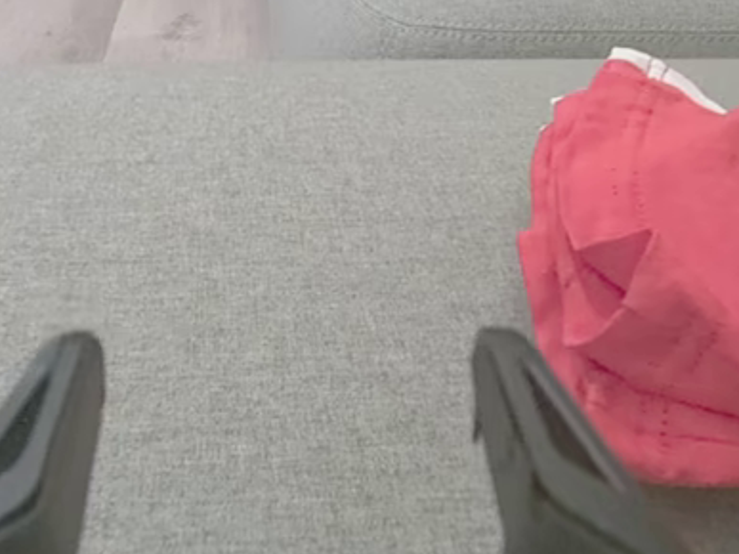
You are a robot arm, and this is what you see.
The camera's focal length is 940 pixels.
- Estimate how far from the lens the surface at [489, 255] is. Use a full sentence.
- Looking through the camera, the surface at [489, 255] is about 269 mm away.
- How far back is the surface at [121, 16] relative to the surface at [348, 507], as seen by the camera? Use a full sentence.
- How much farther the surface at [121, 16] is than the surface at [348, 507] from the camera: 1401 mm.
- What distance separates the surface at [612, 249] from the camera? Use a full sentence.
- The z-distance from the camera to the surface at [612, 249] is 206 mm.
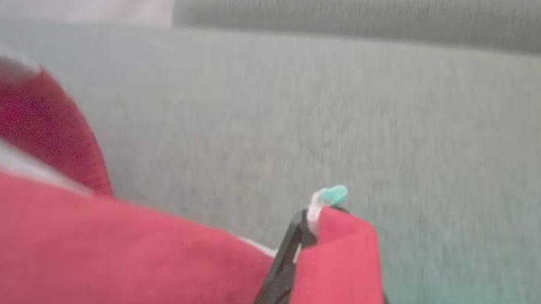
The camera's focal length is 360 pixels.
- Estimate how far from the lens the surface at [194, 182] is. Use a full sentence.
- Looking through the camera, the surface at [194, 182] is about 163 mm away.
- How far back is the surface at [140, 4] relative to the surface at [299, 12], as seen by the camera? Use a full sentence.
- How much farther the surface at [140, 4] is than the surface at [299, 12] from the camera: 939 mm.
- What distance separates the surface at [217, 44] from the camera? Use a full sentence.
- The z-distance from the camera to the surface at [217, 44] is 269 mm.
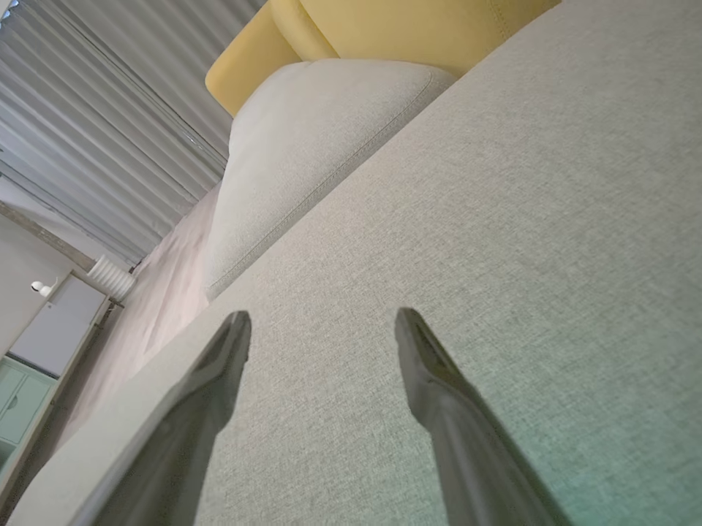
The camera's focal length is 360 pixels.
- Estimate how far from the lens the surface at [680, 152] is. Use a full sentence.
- Looking through the camera, the surface at [680, 152] is about 163 mm away.
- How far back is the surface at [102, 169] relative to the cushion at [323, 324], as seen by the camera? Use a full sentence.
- How much farther the surface at [102, 169] is than the cushion at [323, 324] from the camera: 3102 mm.
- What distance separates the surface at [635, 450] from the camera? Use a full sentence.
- The z-distance from the camera to the surface at [635, 450] is 109 mm.
